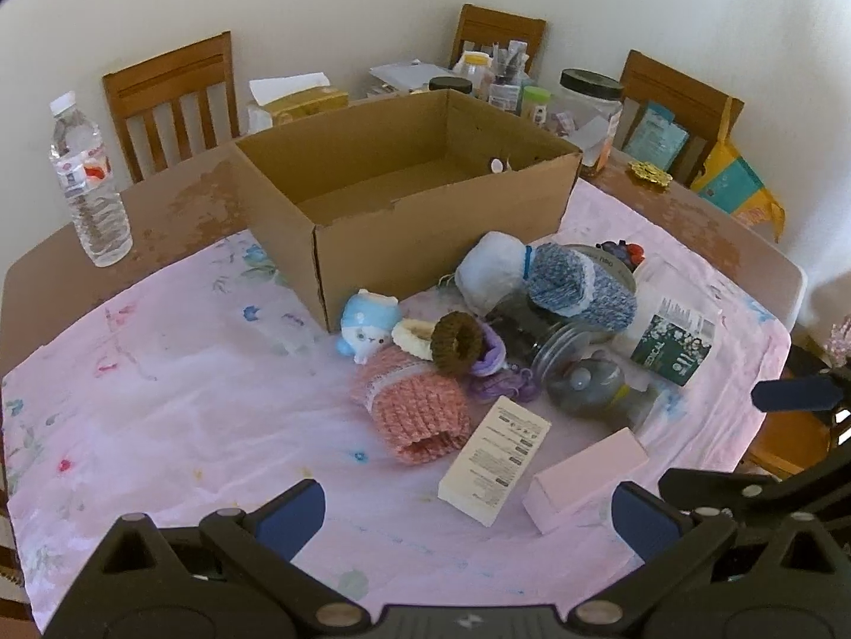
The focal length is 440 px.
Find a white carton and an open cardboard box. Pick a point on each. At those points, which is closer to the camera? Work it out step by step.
White carton: pixel (495, 461), depth ≈ 27.3 cm
Open cardboard box: pixel (409, 177), depth ≈ 51.8 cm
Comparison: 27.3 < 51.8
Answer: white carton
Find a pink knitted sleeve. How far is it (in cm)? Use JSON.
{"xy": [415, 405], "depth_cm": 28.0}
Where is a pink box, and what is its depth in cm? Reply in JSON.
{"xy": [584, 479], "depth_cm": 25.7}
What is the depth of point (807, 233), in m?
0.916
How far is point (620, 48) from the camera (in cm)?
101.5
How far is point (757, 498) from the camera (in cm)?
12.0
